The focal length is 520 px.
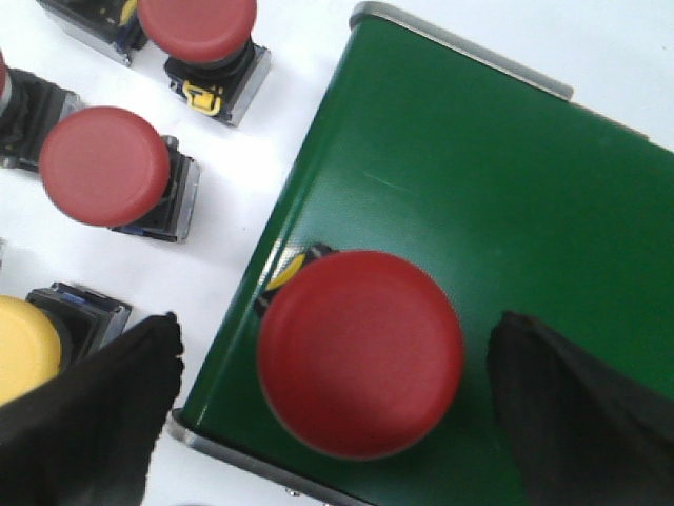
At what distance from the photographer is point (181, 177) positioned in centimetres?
20.4

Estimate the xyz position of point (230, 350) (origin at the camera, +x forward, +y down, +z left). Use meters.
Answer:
(0.165, 0.038, 0.034)

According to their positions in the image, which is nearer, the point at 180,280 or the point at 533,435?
the point at 533,435

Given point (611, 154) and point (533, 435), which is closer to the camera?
point (533, 435)

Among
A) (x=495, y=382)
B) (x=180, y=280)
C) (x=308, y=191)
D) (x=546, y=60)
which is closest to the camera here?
(x=495, y=382)

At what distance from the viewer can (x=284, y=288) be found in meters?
0.129

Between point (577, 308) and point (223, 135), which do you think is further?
point (223, 135)

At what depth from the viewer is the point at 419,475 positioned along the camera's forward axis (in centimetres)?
16.7

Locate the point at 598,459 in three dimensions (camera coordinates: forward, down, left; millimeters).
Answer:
(77, 34, -39)

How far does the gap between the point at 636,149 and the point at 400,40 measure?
3.58 inches

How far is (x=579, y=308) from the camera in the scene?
0.177 metres

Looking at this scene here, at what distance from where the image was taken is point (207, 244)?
0.235 meters

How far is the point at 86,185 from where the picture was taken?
0.160 meters

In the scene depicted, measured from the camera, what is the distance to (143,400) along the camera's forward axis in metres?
0.095

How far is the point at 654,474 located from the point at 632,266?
0.431 ft

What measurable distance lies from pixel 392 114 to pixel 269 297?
7.4 cm

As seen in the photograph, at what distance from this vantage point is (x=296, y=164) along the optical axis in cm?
17.8

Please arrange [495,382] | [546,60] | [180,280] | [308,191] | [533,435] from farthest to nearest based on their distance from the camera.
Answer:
1. [546,60]
2. [180,280]
3. [308,191]
4. [495,382]
5. [533,435]

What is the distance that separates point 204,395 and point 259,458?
2.6 cm

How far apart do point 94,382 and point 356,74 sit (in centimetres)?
13.2

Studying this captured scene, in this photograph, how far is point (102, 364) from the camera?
86 mm

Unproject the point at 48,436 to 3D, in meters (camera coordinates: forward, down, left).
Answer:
(0.067, 0.027, 0.037)

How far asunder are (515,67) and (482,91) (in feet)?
0.045
